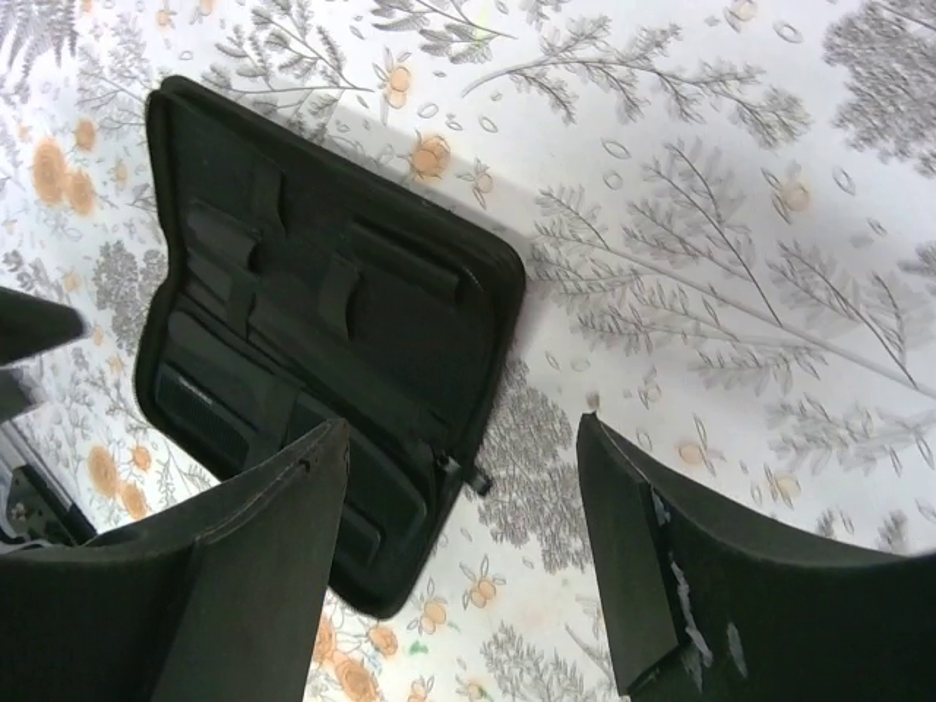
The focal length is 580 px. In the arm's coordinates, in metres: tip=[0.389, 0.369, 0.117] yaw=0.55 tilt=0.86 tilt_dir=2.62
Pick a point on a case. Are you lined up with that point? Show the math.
Case: pixel (323, 293)
Where the gripper would land if lowered vertically: (583, 374)
Offset right in the image ~ -0.114 m
Offset up in the image ~ 0.032 m
Image right, in the arm's axes = (cos(yaw), sin(yaw)) = (cos(0.55), sin(0.55)) = (0.853, 0.523)
Image up, in the arm's axes = (-sin(yaw), cos(yaw)) = (-0.523, 0.853)
Move = offset right * image right + offset up * image up = -0.114 * (0.853, 0.523) + 0.032 * (-0.523, 0.853) = (-0.114, -0.032) m
New position = tip + move = (0.389, 0.369) + (-0.114, -0.032) = (0.275, 0.337) m
Distance to move = sqrt((-0.114)**2 + (-0.032)**2) = 0.118 m
Lined up (within 0.02 m)? 0.118 >= 0.02, so no
